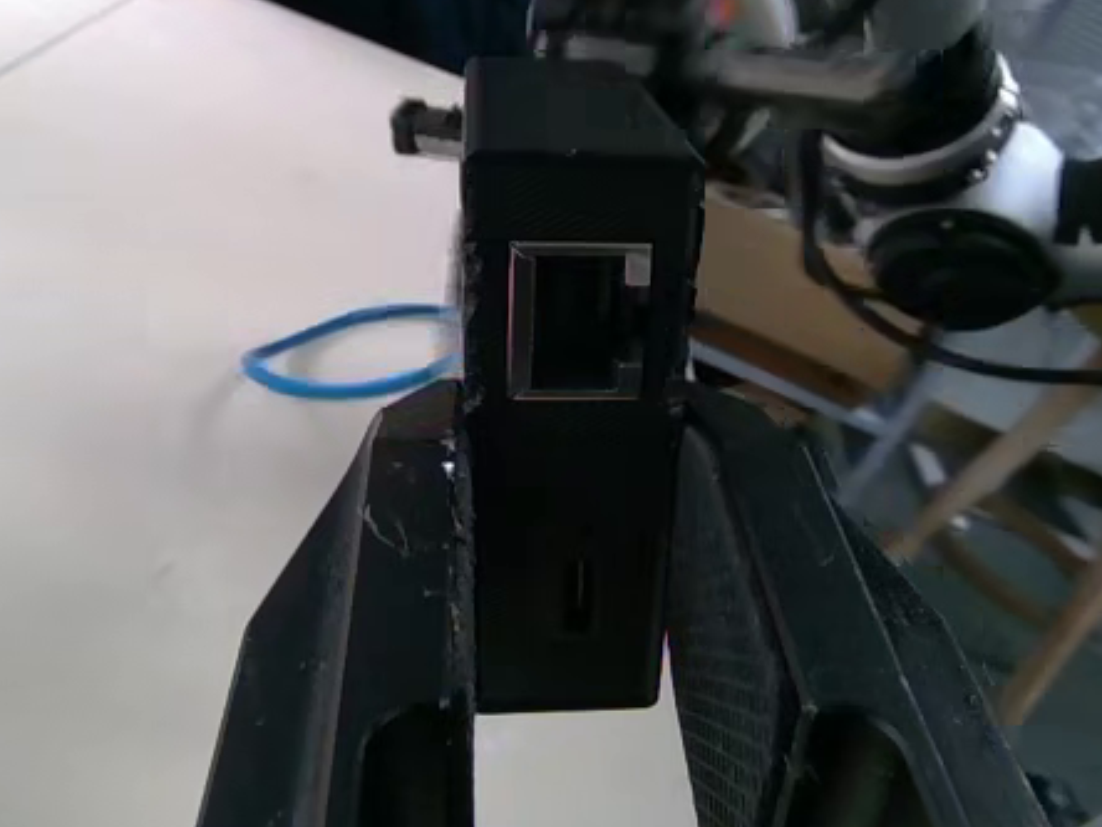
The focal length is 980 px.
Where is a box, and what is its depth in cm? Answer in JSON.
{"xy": [572, 478], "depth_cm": 9.1}
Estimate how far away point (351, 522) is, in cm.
7.3
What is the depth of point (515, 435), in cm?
9.0
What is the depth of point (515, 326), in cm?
8.9
